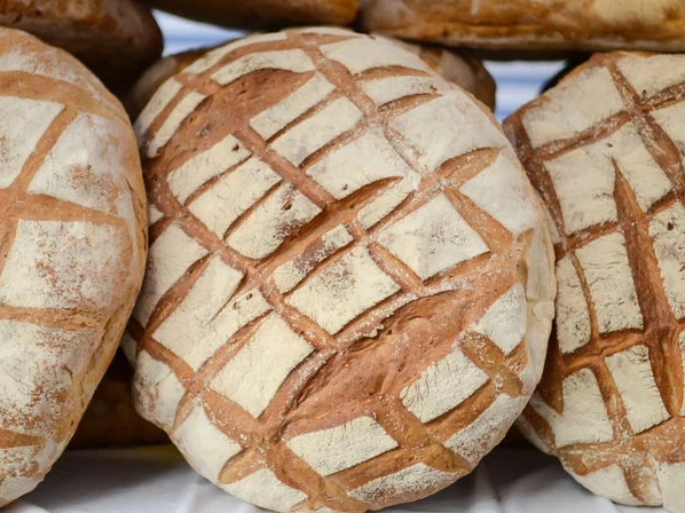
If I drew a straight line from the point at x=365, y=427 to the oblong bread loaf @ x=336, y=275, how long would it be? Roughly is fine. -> Straight line: 0.11 m.
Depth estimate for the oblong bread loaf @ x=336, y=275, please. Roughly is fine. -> Maybe 0.76 m.
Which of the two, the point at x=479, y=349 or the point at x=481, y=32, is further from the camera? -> I'd go with the point at x=481, y=32.
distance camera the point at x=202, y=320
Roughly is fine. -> It's about 0.78 m away.
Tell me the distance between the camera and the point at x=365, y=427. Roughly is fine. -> I'd say 0.73 m.
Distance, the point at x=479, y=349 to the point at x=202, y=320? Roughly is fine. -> Roughly 0.21 m.
